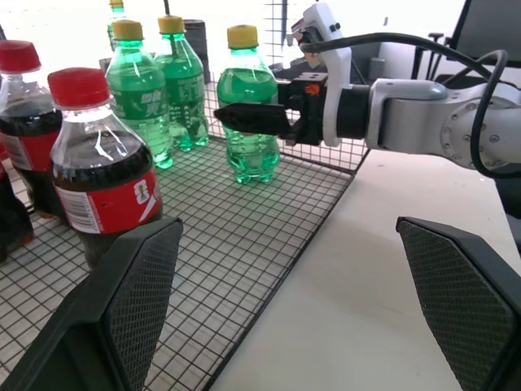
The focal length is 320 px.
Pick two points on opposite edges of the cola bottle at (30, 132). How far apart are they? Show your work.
Actual size ≈ 13.8 cm
Edges: (26, 41), (34, 207)
Size in the image = √((34 - 26)² + (207 - 41)²) = 166 px
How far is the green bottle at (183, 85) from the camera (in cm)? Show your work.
Actual size ≈ 15.6 cm
Edges: (168, 15), (196, 145)
Size in the image = √((196 - 168)² + (145 - 15)²) = 133 px
Depth = focal length × actual size / size in the image = 320 × 15.6 / 133 = 37.5 cm
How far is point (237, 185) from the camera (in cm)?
36.7
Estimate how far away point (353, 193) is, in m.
0.35
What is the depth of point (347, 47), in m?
0.25
